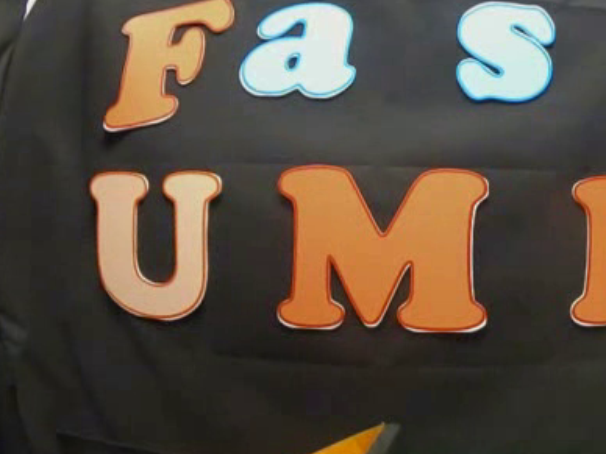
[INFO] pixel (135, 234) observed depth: 114 centimetres
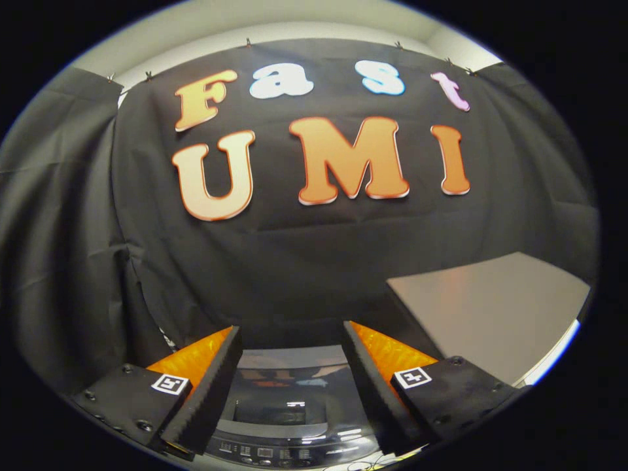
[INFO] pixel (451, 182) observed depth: 63 centimetres
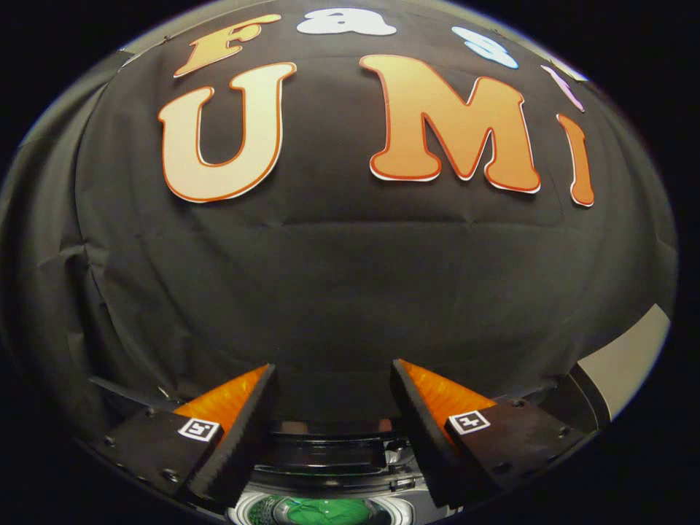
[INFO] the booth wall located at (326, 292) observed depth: 42 centimetres
